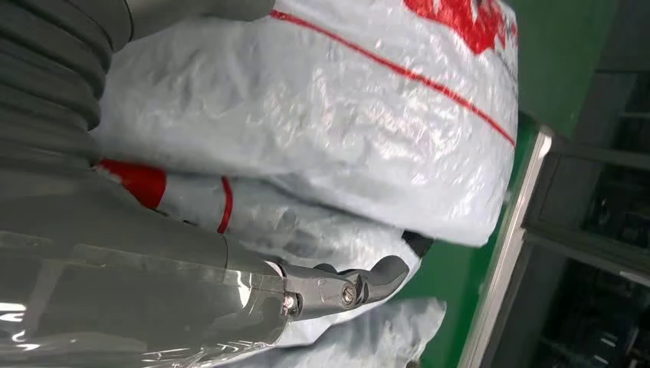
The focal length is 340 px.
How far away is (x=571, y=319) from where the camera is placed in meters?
2.915

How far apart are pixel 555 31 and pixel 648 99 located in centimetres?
301.6

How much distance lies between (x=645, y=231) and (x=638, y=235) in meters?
0.050

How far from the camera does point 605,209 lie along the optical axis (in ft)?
9.085

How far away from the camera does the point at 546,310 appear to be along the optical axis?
10.042 feet

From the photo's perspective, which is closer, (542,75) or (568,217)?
(542,75)

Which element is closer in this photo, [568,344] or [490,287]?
[490,287]

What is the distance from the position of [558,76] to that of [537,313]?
10.643 feet

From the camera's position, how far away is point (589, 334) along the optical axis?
279.2 centimetres

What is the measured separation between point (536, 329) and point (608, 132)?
5.970ft

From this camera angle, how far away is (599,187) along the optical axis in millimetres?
2832

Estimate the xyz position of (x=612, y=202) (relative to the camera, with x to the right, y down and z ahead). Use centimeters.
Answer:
(232.4, 15.7, 274.0)

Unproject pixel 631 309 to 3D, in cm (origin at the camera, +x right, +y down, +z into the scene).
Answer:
(233.9, 96.2, 259.5)

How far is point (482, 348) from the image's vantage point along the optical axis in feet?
2.754

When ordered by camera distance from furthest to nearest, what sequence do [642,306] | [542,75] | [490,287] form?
[642,306]
[490,287]
[542,75]

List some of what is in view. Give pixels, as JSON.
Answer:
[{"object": "parcel", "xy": [321, 122]}]

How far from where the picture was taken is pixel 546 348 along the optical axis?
3048 mm

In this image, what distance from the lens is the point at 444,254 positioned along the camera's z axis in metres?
0.611
